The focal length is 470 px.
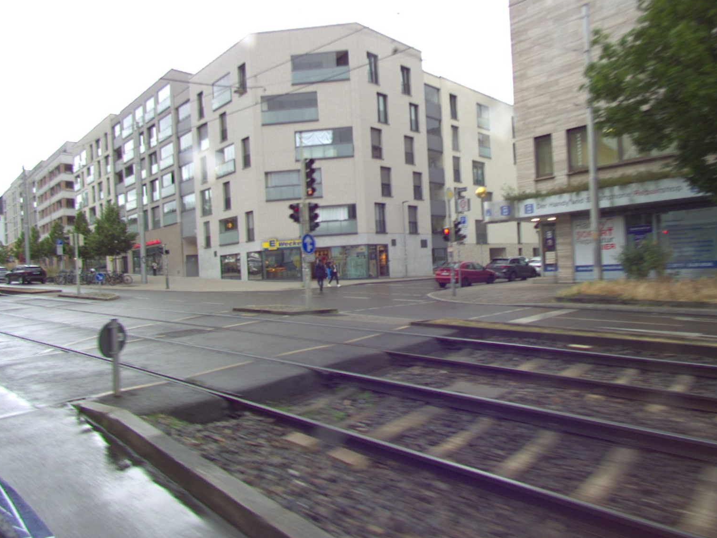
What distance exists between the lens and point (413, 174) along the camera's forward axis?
3986 cm

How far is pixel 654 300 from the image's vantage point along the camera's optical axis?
41.8ft

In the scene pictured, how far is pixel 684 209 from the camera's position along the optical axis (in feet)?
64.7

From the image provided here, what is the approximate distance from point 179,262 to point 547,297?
4092cm

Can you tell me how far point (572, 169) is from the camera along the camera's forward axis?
1991 cm

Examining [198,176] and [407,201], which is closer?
[407,201]

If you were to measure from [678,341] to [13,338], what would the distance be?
11620mm

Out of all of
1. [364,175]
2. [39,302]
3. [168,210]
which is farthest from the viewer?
[168,210]

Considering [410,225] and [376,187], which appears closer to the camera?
[376,187]

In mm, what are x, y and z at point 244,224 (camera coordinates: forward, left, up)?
(38584, 9162, 3486)

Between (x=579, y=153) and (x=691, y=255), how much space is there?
5.97 m

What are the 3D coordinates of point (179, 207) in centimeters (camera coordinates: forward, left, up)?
(4777, 1765, 598)

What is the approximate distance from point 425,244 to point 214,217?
1871 centimetres

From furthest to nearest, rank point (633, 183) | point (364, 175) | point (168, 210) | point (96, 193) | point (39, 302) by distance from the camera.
point (96, 193) > point (168, 210) > point (364, 175) > point (39, 302) > point (633, 183)

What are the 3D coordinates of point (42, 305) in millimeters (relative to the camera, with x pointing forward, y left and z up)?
(17159, 11022, -1254)

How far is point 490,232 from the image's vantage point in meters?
47.3

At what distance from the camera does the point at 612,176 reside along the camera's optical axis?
1790 cm

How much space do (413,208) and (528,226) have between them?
1998 cm

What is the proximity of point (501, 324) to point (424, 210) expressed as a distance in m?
32.2

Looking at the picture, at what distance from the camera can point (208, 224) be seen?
4364 centimetres

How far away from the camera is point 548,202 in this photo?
19.8 m

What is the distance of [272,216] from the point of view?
36745 millimetres

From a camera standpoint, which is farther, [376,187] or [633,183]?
[376,187]
